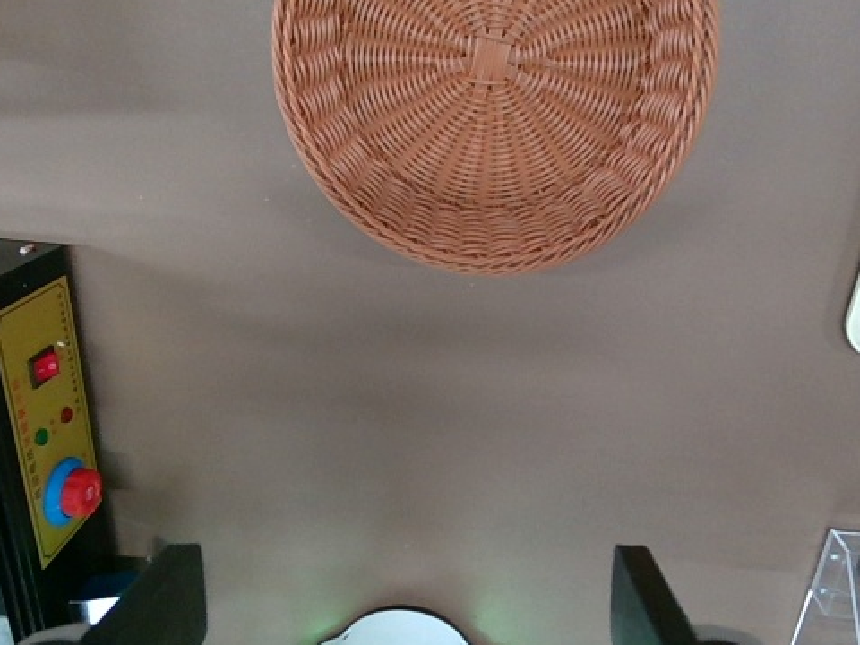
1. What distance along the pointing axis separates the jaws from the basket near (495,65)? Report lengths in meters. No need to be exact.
0.37m
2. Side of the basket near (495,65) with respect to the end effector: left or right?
Right
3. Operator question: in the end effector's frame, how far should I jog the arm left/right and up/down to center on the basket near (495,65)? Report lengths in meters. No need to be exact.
Right: 0.04m / up: 0.19m
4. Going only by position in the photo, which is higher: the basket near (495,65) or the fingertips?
The basket near (495,65)
